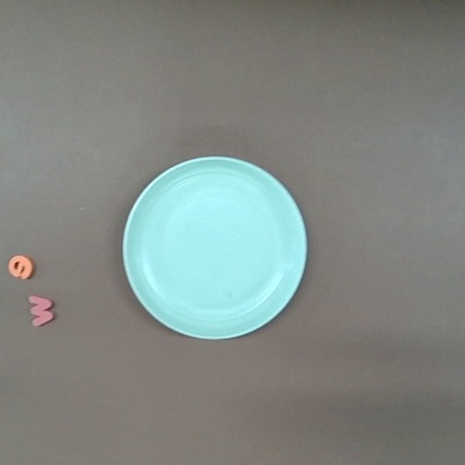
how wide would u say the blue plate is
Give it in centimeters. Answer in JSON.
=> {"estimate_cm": 19.9}
